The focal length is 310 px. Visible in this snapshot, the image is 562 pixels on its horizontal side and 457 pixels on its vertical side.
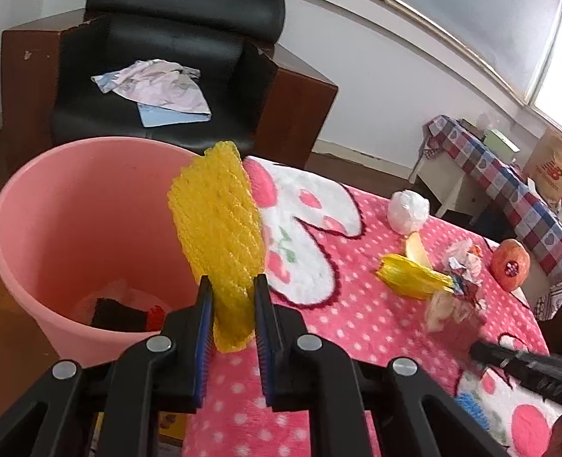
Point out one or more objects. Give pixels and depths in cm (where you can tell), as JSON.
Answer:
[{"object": "pink bucket", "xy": [45, 218], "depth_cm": 23.1}, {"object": "yellow foam fruit net", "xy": [216, 218]}]

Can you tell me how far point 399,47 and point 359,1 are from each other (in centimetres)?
36.7

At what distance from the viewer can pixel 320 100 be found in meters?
0.770

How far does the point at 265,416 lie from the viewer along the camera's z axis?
17.1cm

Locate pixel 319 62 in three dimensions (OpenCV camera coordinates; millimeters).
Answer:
(220, -828, 1409)

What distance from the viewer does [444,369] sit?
0.261m

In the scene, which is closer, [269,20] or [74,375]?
[74,375]

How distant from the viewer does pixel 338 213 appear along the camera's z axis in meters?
0.388

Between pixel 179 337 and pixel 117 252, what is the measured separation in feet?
1.006

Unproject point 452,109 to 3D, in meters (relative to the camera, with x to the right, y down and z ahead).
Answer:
(1.172, -0.750, 1.734)

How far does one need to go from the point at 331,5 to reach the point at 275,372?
159.4 centimetres

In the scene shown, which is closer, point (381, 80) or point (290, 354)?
point (290, 354)

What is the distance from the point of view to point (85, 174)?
0.863ft

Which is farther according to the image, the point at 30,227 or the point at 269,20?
the point at 269,20

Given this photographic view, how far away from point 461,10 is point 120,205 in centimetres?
198.2

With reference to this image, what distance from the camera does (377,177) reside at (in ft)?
6.208

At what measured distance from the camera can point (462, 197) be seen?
1722 millimetres

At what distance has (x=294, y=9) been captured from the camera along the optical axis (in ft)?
3.920
